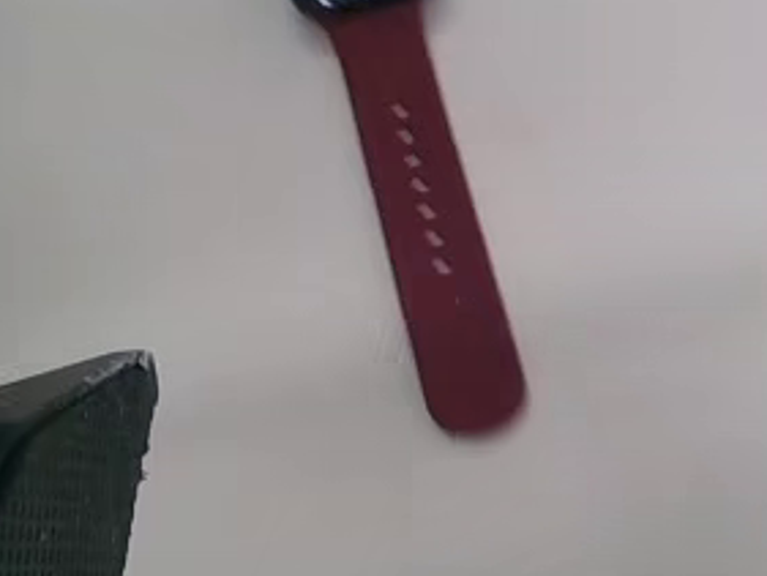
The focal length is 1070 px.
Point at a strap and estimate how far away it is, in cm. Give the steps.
Position in the image: (457, 323)
Endpoints: (383, 231), (473, 207)
Size in pixels = √((473 − 383)² + (231 − 207)²) = 93 px
Physical size ≈ 2.0 cm
Distance from the camera = focal length × physical size / size in pixels = 1070 × 2.0 / 93 = 23.0 cm
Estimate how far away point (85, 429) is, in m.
0.08
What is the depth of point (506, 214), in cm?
23.7
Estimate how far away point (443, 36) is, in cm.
25.5
